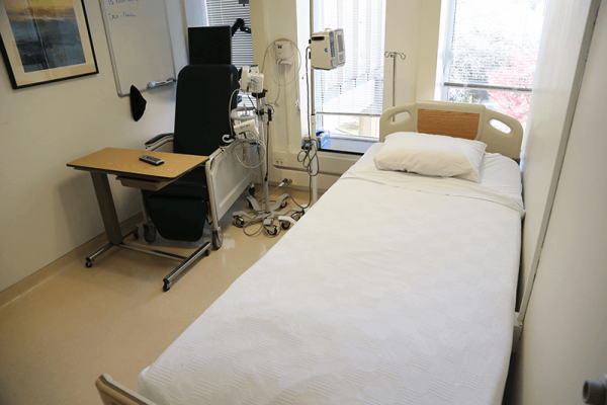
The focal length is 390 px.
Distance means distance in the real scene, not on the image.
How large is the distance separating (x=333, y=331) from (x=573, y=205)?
0.76 meters

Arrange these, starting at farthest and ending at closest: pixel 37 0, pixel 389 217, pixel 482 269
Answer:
1. pixel 37 0
2. pixel 389 217
3. pixel 482 269

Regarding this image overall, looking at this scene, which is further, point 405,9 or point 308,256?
point 405,9

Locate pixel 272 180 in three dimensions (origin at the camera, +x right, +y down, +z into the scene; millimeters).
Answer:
(-315, -222, 3973)

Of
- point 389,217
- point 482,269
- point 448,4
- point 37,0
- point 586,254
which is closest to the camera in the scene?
point 586,254

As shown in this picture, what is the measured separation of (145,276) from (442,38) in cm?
274

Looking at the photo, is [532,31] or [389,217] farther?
[532,31]

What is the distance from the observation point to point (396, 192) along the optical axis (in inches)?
88.1

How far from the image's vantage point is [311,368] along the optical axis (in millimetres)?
1144

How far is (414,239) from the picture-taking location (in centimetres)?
177

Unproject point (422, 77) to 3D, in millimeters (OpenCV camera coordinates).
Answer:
(898, -944, 2936)

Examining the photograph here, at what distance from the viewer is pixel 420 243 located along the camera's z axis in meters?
1.74

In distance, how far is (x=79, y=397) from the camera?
182cm

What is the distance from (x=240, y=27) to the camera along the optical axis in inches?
133

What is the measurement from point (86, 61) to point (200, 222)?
140 cm

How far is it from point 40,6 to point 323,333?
8.66 feet

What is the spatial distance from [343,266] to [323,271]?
0.30 feet

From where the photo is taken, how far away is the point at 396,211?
2.03 m

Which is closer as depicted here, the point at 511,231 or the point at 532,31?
the point at 511,231

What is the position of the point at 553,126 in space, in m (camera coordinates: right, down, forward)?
(0.84, -0.26, 1.31)

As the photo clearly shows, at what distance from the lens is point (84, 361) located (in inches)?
79.0

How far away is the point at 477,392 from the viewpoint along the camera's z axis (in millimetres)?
1054

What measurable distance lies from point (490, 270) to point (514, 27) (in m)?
2.05
